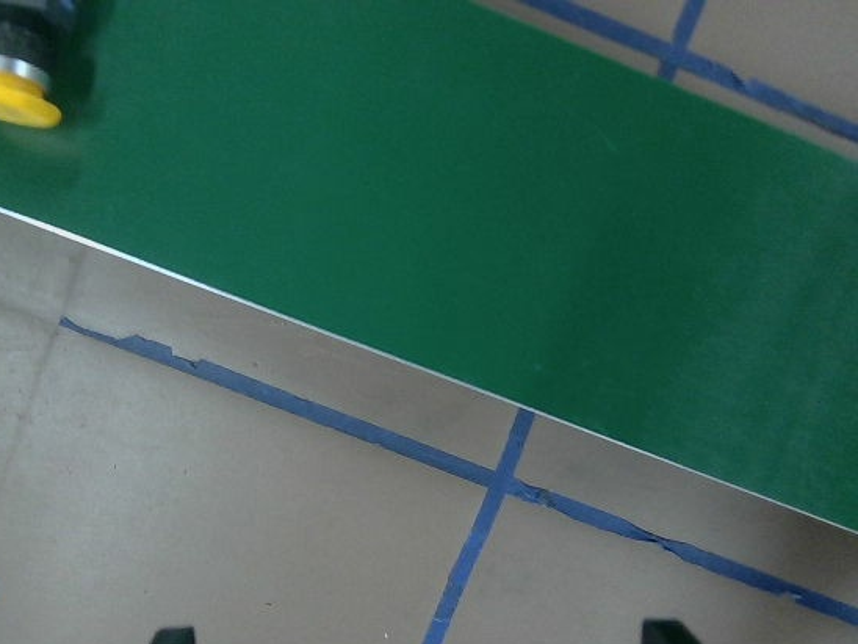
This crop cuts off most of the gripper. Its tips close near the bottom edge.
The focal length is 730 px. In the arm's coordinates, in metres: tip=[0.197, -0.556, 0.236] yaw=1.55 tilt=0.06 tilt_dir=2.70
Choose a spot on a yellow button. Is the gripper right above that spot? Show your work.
Yellow button: at (0, 94)
Going straight down, the gripper lands at: (373, 457)
Error right in the picture ≈ -0.146 m
Error up in the picture ≈ 0.164 m
Picture right, in the arm's axes = (cos(yaw), sin(yaw)) = (cos(1.55), sin(1.55)) = (0.021, 1.000)
Picture up, in the arm's axes = (-sin(yaw), cos(yaw)) = (-1.000, 0.021)
Move = error right · picture right + error up · picture up = -0.146 · (0.021, 1.000) + 0.164 · (-1.000, 0.021) = (-0.167, -0.143) m
Target = tip + move = (0.197, -0.556) + (-0.167, -0.143) = (0.030, -0.699) m
Length of the move = √((-0.167)² + (-0.143)²) = 0.220 m
Lined up (within 0.02 m)? 0.220 ≥ 0.02, so no
